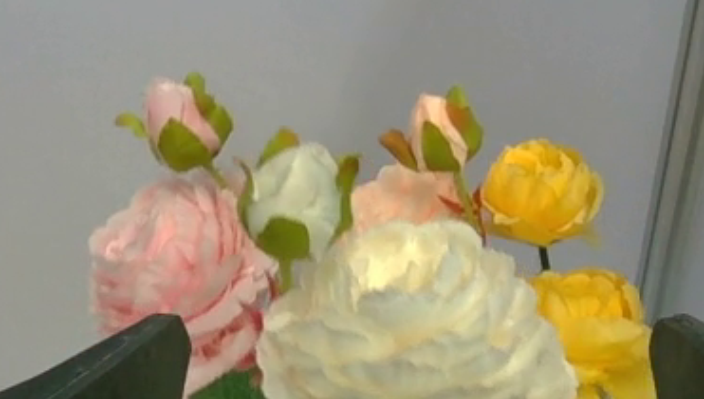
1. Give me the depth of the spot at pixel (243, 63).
616 millimetres
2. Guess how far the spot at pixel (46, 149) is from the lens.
630 millimetres
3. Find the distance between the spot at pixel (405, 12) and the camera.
612 millimetres
